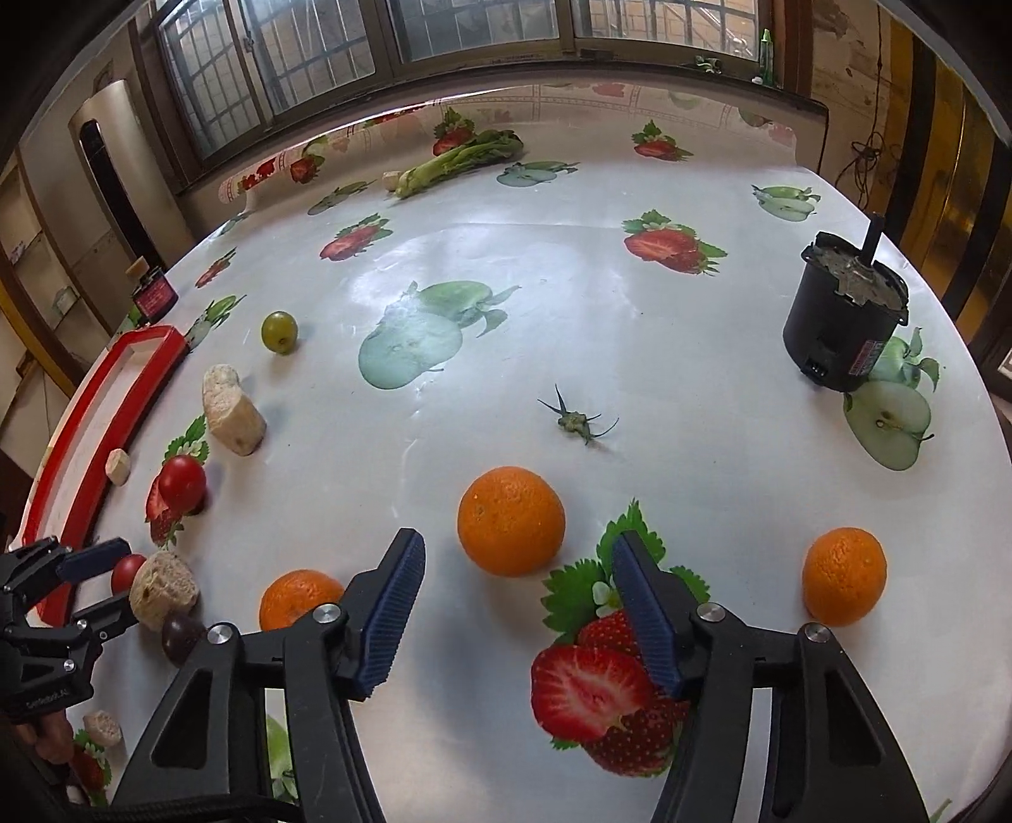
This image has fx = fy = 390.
[request] Does the large orange seen at (511, 518) measure wider than 3 inches across? Yes or no?
[reply] no
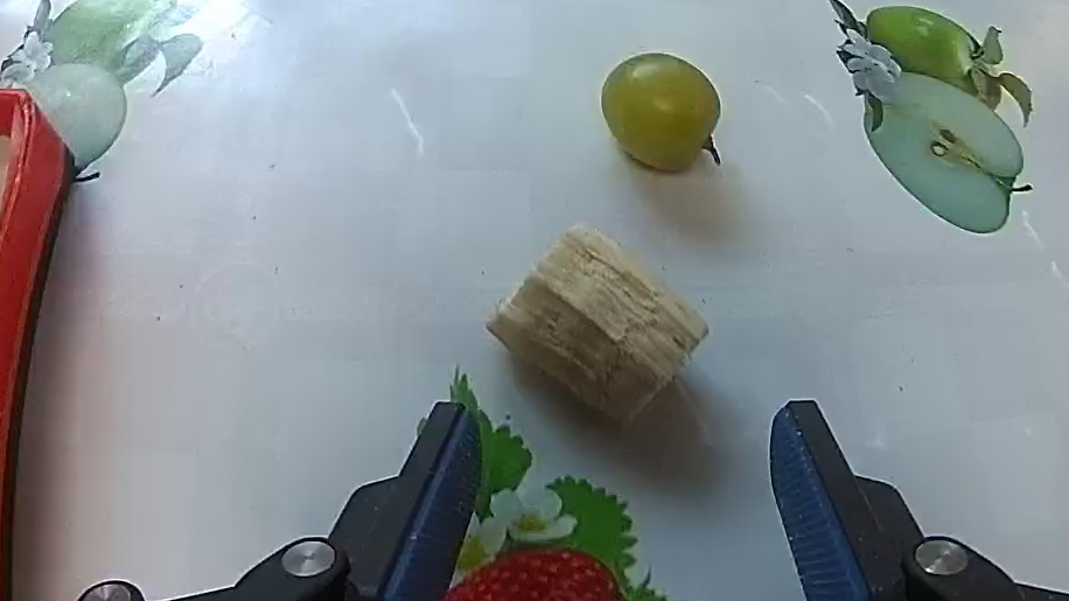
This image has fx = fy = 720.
[request] Does the ribbed beige chunk seen at (591, 313) measure wider than 2.2 inches across? Yes or no?
[reply] no
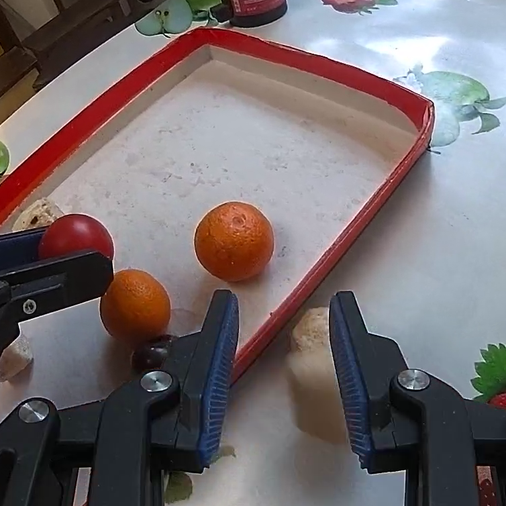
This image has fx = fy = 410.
[request] Does the orange seen at (234, 235) measure wider than 0.7 inches across? Yes or no?
[reply] yes
